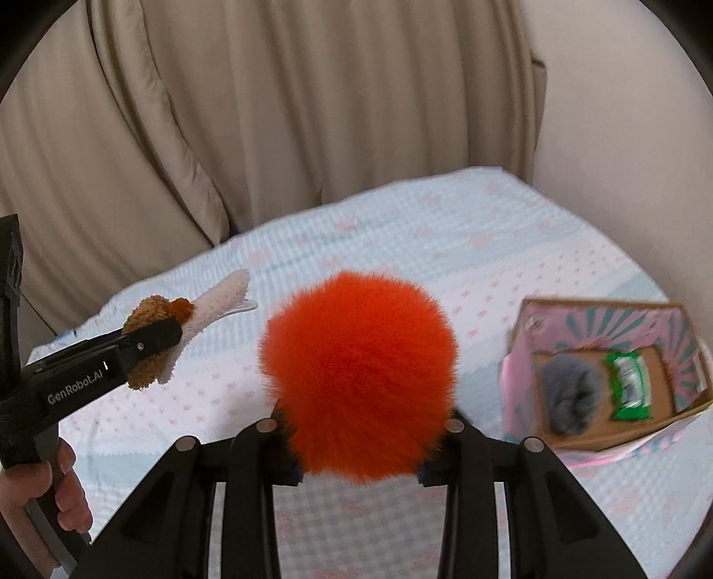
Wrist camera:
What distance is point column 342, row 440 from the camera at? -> 69 mm.
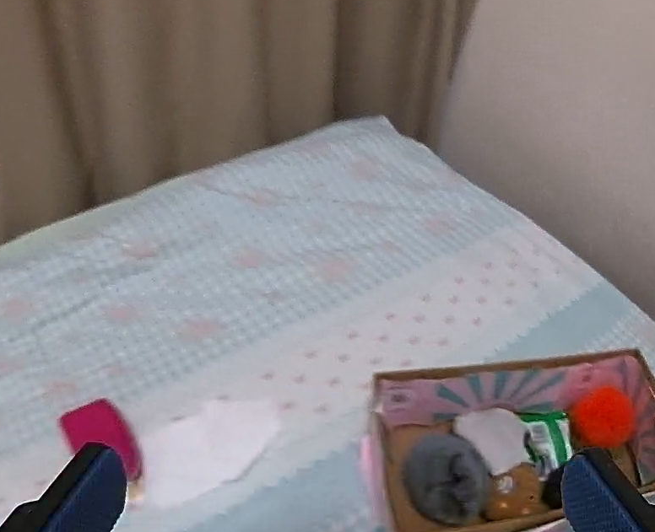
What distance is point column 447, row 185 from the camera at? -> 927 mm.
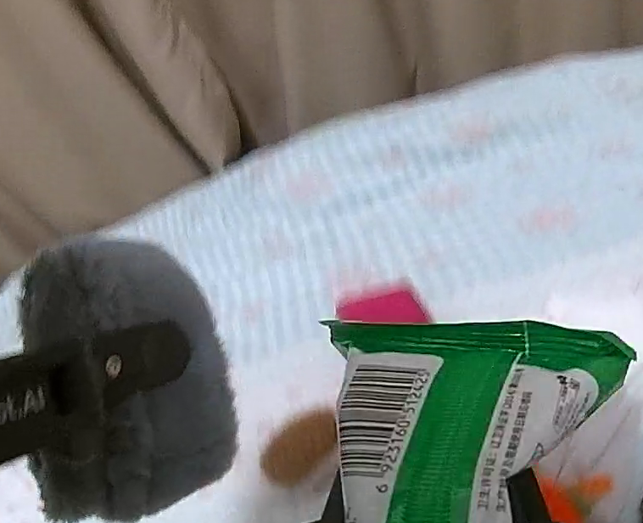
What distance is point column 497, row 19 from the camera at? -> 698 mm.
